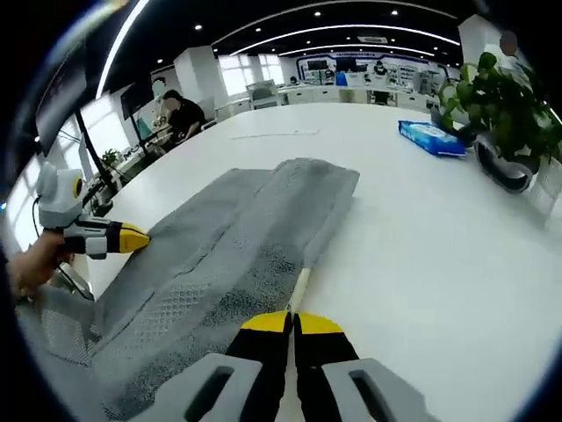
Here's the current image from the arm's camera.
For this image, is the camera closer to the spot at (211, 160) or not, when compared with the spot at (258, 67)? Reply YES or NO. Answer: YES
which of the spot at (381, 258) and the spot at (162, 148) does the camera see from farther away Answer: spot at (162, 148)
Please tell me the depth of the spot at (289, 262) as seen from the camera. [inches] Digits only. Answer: 5.4
